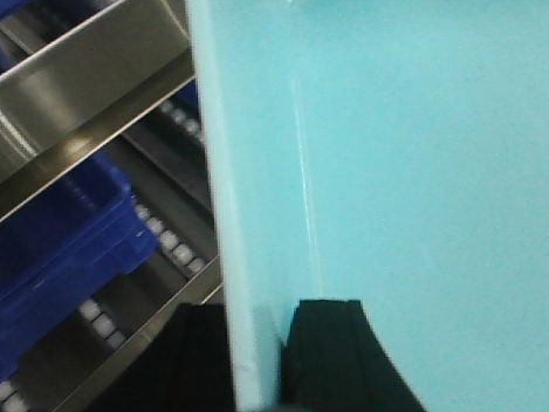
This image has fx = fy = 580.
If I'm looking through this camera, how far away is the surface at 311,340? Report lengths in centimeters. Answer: It's roughly 9.5 centimeters from the lens.
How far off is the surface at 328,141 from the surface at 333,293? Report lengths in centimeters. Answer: The distance is about 4.7 centimeters.
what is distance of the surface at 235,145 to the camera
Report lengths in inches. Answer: The depth is 4.4 inches.
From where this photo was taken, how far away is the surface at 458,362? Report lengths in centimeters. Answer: 14.9 centimeters, roughly.
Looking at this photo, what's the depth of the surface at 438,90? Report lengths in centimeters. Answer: 17.8 centimeters, roughly.
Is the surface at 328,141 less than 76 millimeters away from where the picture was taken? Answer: No.
